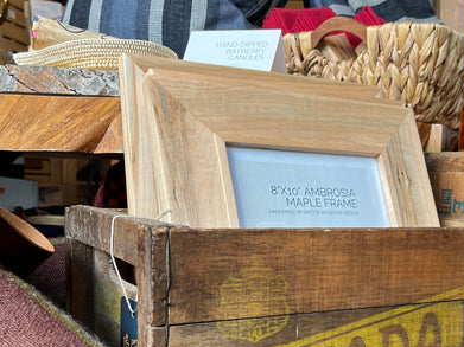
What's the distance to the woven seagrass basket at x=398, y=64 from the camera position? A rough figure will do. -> 45 in.
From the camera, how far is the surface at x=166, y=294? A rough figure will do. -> 30 in.
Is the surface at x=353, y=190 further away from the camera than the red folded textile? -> No.
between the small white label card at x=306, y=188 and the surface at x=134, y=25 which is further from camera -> The surface at x=134, y=25.
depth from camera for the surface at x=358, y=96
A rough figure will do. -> 40 in.
